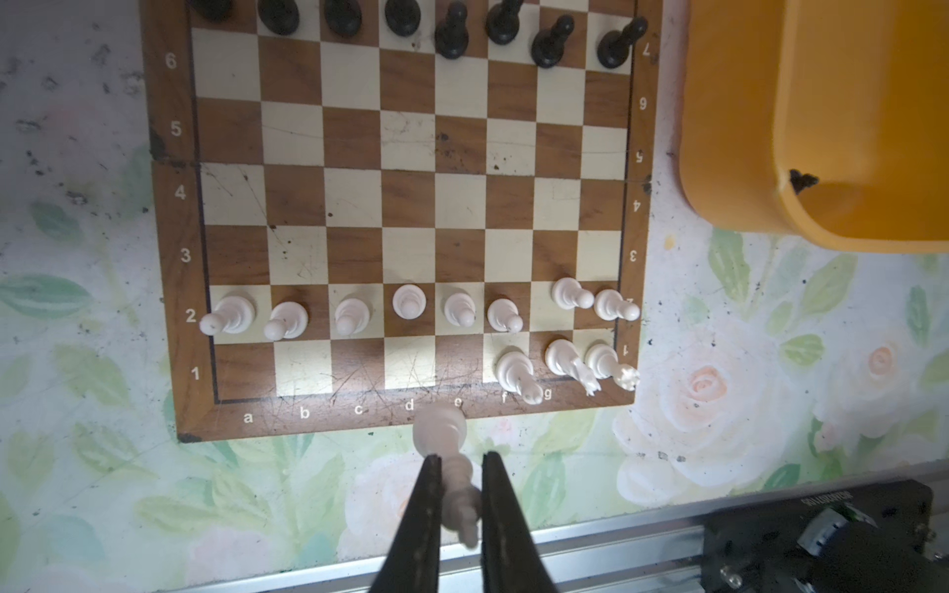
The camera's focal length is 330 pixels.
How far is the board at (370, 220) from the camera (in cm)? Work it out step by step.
Real size: about 23.9 cm
Edges: (157, 220), (648, 220)
Apparent size = 648 - 157 = 491 px
Depth = focal length * real size / apparent size = 330 * 23.9 / 491 = 16.1 cm
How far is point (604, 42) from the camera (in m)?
0.166
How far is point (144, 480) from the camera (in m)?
0.171
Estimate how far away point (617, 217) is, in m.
0.181
